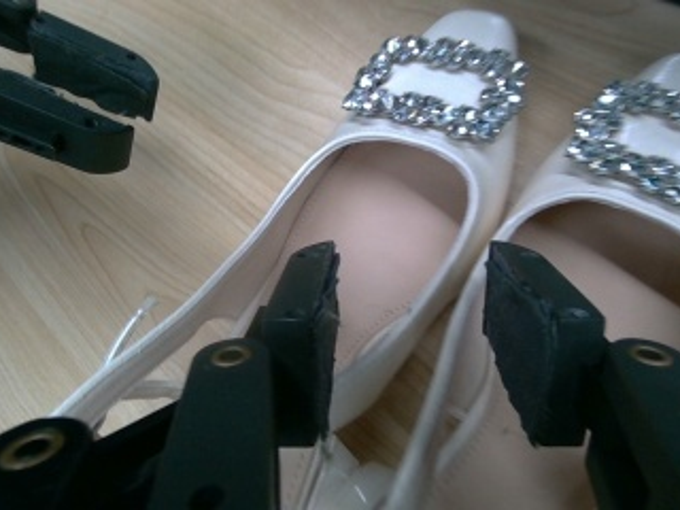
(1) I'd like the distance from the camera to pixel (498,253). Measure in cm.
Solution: Approx. 9.4 centimetres.
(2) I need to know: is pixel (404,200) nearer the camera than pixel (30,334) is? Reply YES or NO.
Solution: YES.
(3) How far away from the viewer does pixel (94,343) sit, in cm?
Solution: Approx. 22.4 centimetres.
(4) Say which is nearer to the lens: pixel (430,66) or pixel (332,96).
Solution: Pixel (430,66).
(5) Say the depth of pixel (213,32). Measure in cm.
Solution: Approx. 24.9 centimetres.
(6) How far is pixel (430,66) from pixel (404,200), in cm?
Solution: Approx. 5.4 centimetres.
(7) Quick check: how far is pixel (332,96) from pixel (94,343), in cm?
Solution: Approx. 16.0 centimetres.
